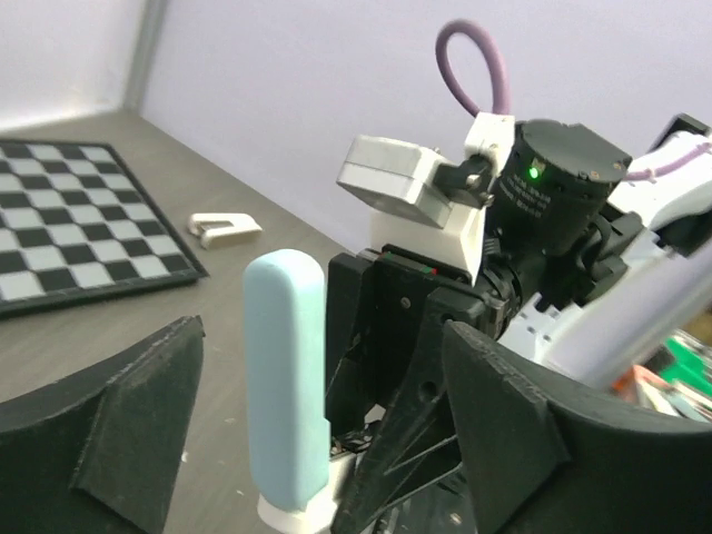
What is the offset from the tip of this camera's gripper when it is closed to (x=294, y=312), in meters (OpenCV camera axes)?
(-0.011, -0.003, 0.017)

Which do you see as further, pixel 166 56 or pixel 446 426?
pixel 166 56

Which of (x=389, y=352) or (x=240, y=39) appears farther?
(x=240, y=39)

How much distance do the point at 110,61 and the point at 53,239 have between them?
0.452 m

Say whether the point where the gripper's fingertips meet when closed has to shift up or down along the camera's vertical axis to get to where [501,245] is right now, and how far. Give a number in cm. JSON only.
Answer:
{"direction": "up", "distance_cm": 3.1}

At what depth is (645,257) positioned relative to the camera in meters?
0.496

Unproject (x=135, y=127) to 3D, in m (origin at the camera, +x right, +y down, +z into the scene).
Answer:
(-0.409, -0.258, 0.865)

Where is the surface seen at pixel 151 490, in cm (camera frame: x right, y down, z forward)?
(-4.5, 4.9, 10.2)

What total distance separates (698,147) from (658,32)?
32.3cm

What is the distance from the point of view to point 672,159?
0.405 metres

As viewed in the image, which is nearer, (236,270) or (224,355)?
(224,355)

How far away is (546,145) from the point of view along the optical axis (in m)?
0.244

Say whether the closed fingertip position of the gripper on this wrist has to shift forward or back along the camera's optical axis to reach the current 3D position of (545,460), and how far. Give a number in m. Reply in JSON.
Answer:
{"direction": "back", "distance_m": 0.069}

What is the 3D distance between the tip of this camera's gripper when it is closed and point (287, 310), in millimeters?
22

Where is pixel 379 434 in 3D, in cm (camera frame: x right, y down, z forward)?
(1.0, 7.5, 21.5)

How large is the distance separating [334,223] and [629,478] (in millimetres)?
846

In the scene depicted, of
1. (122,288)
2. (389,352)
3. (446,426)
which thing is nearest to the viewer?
(446,426)

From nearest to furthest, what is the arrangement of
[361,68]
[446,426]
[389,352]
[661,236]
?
[446,426] < [389,352] < [661,236] < [361,68]

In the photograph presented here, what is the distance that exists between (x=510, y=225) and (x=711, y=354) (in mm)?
1373

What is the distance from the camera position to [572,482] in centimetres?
7.2

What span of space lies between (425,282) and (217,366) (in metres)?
0.382

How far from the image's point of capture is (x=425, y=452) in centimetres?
22.8

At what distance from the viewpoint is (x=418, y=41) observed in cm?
74.1

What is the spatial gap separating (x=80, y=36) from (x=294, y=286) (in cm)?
80.5

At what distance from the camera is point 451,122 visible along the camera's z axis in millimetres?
772

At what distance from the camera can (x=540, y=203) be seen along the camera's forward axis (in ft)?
0.814

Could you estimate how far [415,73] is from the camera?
76.0cm
